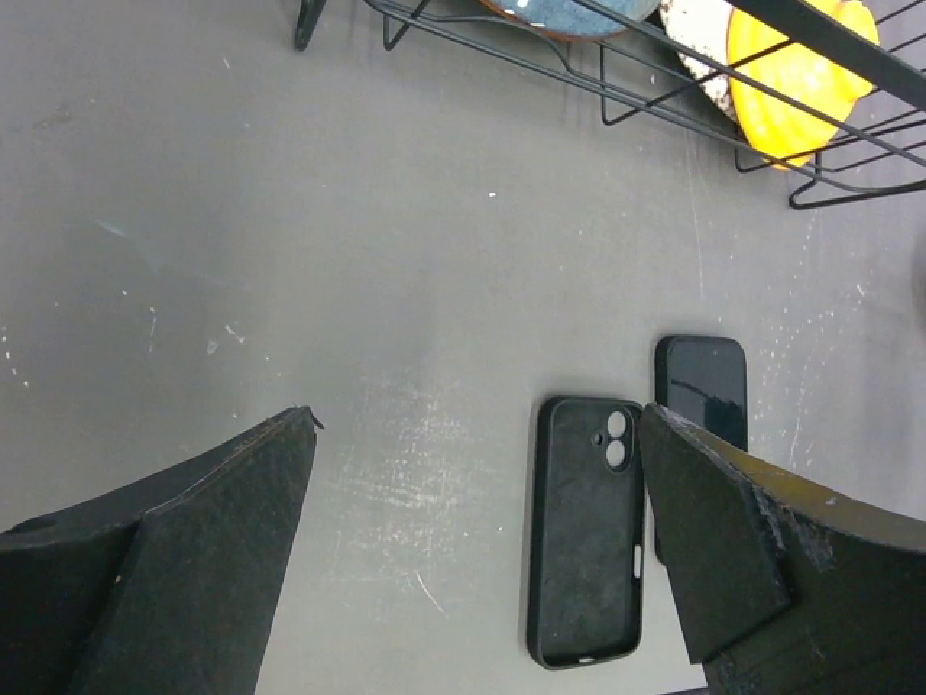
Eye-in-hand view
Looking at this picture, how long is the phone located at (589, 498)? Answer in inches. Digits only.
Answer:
6.1
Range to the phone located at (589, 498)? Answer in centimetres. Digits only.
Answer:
33.3
